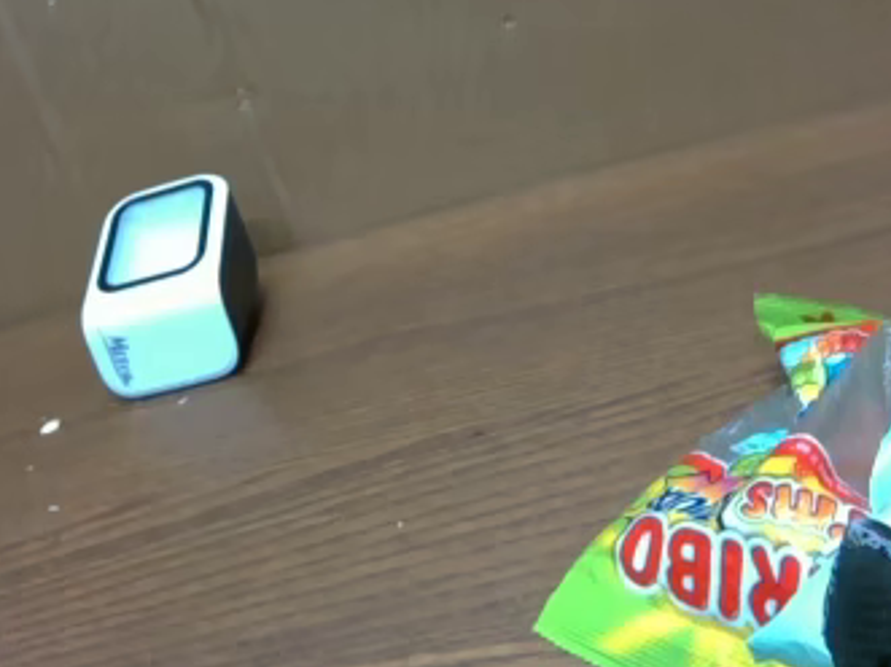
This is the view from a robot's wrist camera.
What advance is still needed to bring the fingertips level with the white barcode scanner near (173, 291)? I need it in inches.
14.8 in
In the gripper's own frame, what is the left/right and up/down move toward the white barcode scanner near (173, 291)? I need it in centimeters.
Left: 13.4 cm / down: 16.3 cm
